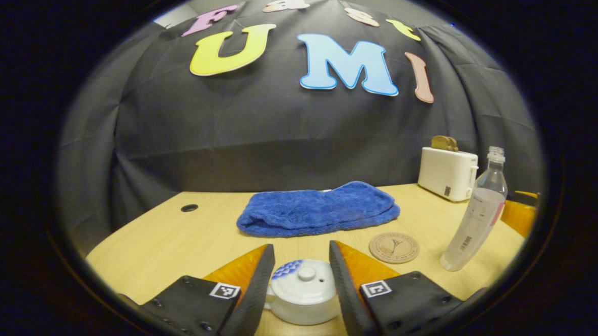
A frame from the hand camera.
- Give the depth of the coaster at (394, 247) relative to the camera. Answer in a sentence.
- That's 8.5 inches.
- Who is nearer to the camera, the counter at (177, 241) or the spot at (391, 122)? Answer in a sentence.
- The nearer one is the counter at (177, 241).
- How far from the camera would you say the small knob at (306, 273) is? Tell me briefly.
- Estimated at 3.8 inches.
- closest to cam between the spot at (272, 133) and the spot at (288, 280)? Answer in a sentence.
- The spot at (288, 280) is in front.
- Which is at a greater distance from the camera, the spot at (366, 210) or the spot at (279, 99)? Tell me briefly.
- Farther: the spot at (279, 99)
- which is deeper the spot at (295, 116) or the spot at (298, 278)
Answer in a sentence.
- That's the spot at (295, 116).
- I need the actual distance from the small knob at (306, 273) to the coaster at (394, 247), not the on-screen one. Tell me briefly.
- 8.3 inches or so.
